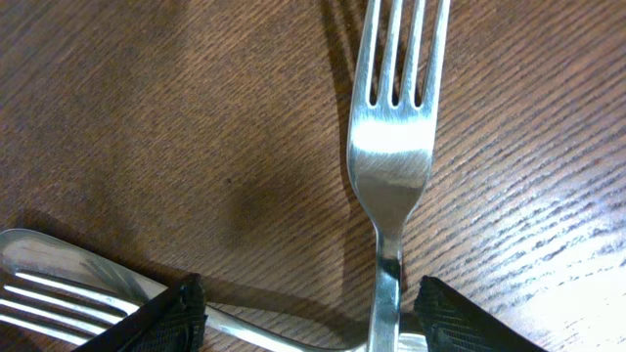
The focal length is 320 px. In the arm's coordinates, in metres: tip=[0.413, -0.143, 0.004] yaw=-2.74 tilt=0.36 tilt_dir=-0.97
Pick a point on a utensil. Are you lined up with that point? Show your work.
Utensil: pixel (37, 257)
Spot straight below the gripper: (312, 273)
Gap right in the image: about -0.102 m
Gap up in the image: about 0.002 m
Image right, in the arm's axes = (cos(yaw), sin(yaw)) = (cos(-2.74), sin(-2.74)) = (-0.920, -0.391)
Image up, in the arm's axes = (-sin(yaw), cos(yaw)) = (0.391, -0.920)
Move = gap right * image right + gap up * image up = -0.102 * (-0.920, -0.391) + 0.002 * (0.391, -0.920) = (0.095, 0.038) m
Goal = tip + move = (0.413, -0.143) + (0.095, 0.038) = (0.508, -0.105) m
Length of the move = sqrt(0.095^2 + 0.038^2) = 0.102 m
Lined up (within 0.02 m)? 0.102 >= 0.02, so no
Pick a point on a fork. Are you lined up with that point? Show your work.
Fork: pixel (392, 127)
Spot straight below the gripper: (312, 273)
Gap right in the image: about 0.025 m
Gap up in the image: about 0.049 m
Image right, in the arm's axes = (cos(yaw), sin(yaw)) = (cos(-2.74), sin(-2.74)) = (-0.920, -0.391)
Image up, in the arm's axes = (-sin(yaw), cos(yaw)) = (0.391, -0.920)
Move = gap right * image right + gap up * image up = 0.025 * (-0.920, -0.391) + 0.049 * (0.391, -0.920) = (-0.004, -0.055) m
Goal = tip + move = (0.413, -0.143) + (-0.004, -0.055) = (0.409, -0.198) m
Length of the move = sqrt((-0.004)^2 + (-0.055)^2) = 0.055 m
Lined up (within 0.02 m)? 0.055 >= 0.02, so no
